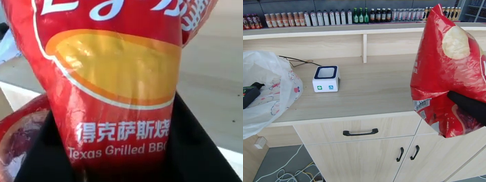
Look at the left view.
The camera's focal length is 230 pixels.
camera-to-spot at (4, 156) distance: 0.089 metres.
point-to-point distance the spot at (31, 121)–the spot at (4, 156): 0.018 metres.
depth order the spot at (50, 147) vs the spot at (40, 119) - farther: The spot at (40, 119).
